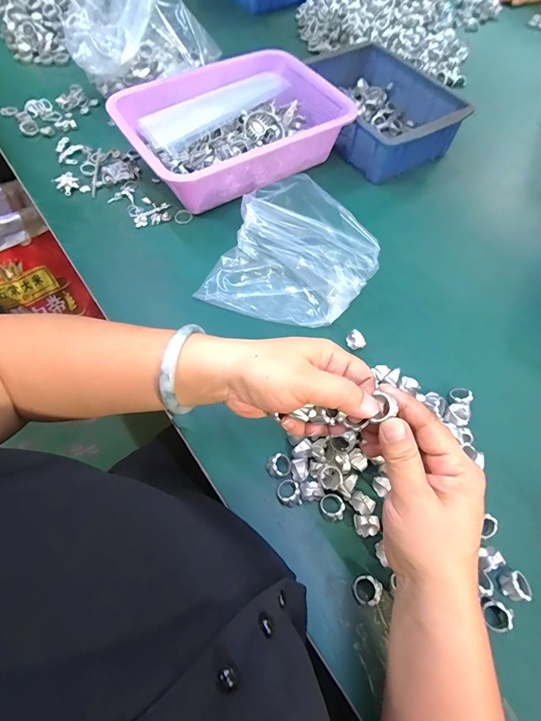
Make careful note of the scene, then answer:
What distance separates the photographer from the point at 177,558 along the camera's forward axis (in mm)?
205

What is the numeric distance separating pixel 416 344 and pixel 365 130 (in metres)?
0.33

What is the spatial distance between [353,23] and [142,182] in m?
0.55

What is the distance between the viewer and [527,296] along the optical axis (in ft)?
1.50

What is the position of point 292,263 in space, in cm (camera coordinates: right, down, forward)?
(2.8, -12.1, 44.7)

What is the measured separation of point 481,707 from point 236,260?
0.45m

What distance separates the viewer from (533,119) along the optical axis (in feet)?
2.10

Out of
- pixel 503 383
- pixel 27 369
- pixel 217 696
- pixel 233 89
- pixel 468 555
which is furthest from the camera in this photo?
pixel 233 89

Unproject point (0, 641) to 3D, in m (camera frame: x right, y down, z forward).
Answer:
(-0.102, 0.107, 0.135)

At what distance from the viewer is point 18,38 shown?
690 mm

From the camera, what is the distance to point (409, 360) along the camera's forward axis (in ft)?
1.35

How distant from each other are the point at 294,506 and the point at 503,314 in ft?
1.15

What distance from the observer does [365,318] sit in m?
0.43

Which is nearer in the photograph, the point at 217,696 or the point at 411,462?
the point at 217,696

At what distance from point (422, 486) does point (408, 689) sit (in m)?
0.12

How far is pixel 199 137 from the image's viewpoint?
535 mm

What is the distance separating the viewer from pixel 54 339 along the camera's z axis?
26.1 cm

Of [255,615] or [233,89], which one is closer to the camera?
[255,615]

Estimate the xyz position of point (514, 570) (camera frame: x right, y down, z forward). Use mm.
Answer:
(208, 179, 305)

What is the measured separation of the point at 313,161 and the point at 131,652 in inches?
23.61

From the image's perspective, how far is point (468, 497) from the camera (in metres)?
0.21

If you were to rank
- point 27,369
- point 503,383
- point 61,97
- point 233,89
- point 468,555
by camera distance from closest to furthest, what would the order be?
point 468,555 < point 27,369 < point 503,383 < point 233,89 < point 61,97

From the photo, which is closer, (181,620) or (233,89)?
(181,620)
